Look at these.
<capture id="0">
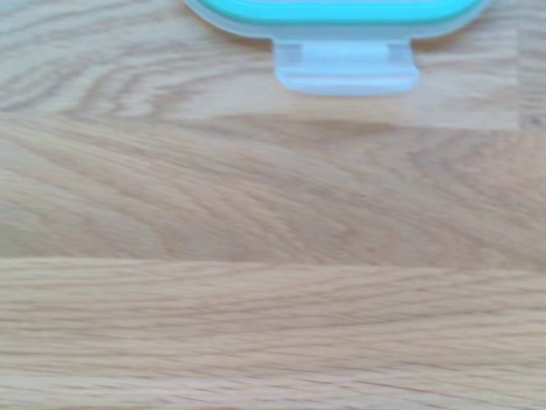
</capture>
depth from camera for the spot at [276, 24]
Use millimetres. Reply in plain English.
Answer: The spot at [276, 24] sits about 240 millimeters away.
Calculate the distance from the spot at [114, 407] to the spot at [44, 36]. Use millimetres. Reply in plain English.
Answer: Best guess: 134 millimeters.
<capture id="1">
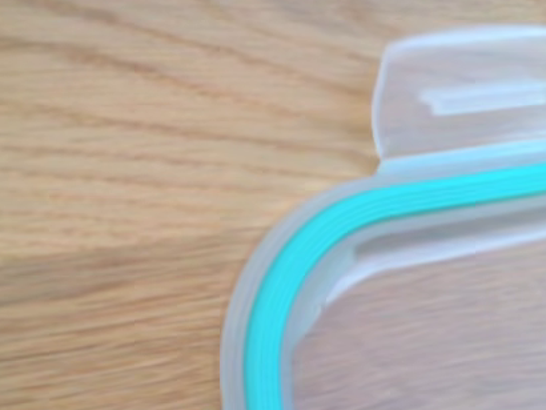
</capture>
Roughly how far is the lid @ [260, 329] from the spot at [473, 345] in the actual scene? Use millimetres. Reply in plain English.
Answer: Somewhere around 51 millimeters.
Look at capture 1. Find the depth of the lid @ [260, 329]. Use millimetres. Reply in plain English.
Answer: Close to 154 millimeters.
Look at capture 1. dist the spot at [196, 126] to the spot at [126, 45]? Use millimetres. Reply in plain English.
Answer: roughly 20 millimeters
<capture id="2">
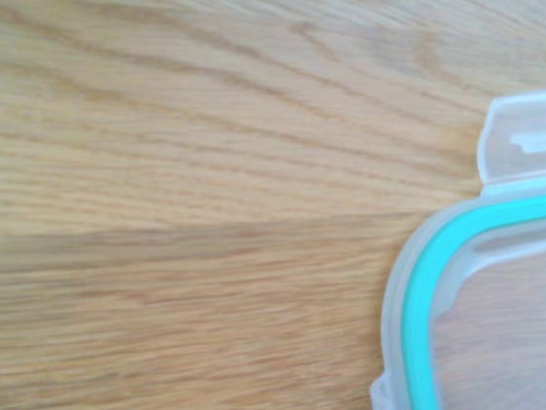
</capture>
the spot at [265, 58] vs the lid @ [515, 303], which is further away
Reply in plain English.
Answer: It's the lid @ [515, 303].
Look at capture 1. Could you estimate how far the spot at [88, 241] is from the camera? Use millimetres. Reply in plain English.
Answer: 142 millimeters.
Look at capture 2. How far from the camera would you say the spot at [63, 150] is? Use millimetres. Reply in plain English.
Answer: Approximately 127 millimeters.
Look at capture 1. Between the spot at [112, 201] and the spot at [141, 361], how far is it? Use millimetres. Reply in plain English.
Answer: Just about 30 millimeters.
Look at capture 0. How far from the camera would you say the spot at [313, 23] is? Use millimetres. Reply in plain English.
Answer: About 239 millimeters from the camera.
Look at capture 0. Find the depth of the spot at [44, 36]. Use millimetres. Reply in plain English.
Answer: Looks like 249 millimeters.
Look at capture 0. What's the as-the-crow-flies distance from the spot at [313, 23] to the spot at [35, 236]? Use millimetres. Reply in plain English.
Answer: I'd say 124 millimeters.
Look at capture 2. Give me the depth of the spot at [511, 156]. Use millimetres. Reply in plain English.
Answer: Around 176 millimeters.
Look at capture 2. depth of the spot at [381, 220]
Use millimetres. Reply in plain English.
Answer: The spot at [381, 220] sits about 157 millimeters away.
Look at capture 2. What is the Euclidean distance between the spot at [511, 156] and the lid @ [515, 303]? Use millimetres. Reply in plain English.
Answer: It's about 44 millimeters.
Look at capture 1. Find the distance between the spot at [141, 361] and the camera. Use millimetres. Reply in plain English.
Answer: 145 millimeters, roughly.
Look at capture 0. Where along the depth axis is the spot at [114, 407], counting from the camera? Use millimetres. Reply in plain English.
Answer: About 234 millimeters.
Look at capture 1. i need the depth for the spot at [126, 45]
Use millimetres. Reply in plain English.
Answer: That's 146 millimeters.
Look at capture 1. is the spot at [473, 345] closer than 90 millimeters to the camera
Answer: no
